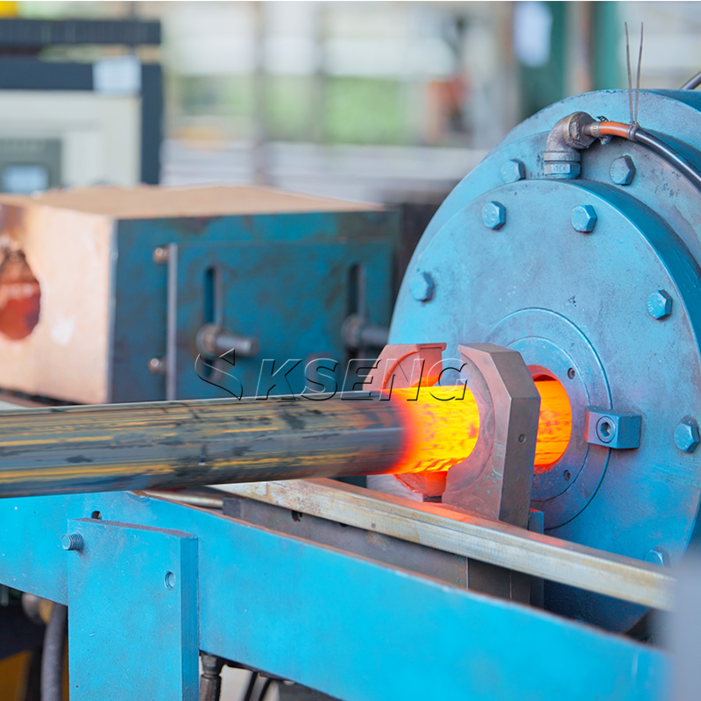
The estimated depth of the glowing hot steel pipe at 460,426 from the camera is 1.49 metres.
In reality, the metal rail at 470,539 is 0.03 metres wide.
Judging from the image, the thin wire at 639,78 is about 0.09 metres long.
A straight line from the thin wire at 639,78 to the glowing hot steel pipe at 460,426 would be 0.36 metres long.
